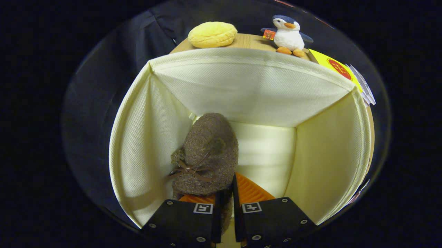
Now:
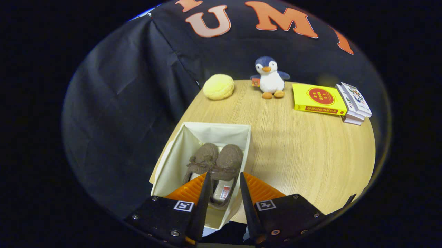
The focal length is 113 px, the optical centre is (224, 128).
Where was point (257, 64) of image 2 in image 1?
[277, 19]
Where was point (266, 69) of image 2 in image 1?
[290, 25]
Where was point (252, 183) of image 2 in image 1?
on the gripper
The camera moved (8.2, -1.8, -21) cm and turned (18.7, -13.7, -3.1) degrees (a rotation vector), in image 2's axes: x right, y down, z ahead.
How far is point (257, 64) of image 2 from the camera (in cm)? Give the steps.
In image 1: (277, 19)
Lens distortion: too large to triangulate
Estimated depth ~ 40.5 cm
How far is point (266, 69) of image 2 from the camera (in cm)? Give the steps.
In image 1: (290, 25)
Lens distortion: too large to triangulate
Estimated depth ~ 39.2 cm
